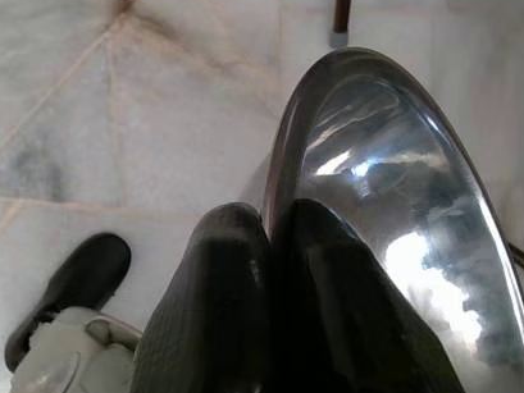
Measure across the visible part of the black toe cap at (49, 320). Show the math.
True size ≈ 19.5 cm
Opposite edges: (8, 367), (122, 240)
Size in pixels = sqrt((122 - 8)^2 + (367 - 240)^2) = 171 px
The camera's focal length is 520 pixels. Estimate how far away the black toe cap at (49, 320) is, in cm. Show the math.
Depth = focal length * true size / size in pixels = 520 * 19.5 / 171 = 59.3 cm
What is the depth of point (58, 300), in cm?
57.0
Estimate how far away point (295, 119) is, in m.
0.11
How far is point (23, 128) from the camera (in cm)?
61.9
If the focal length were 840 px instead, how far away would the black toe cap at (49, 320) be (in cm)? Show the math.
Depth = focal length * true size / size in pixels = 840 * 19.5 / 171 = 95.8 cm
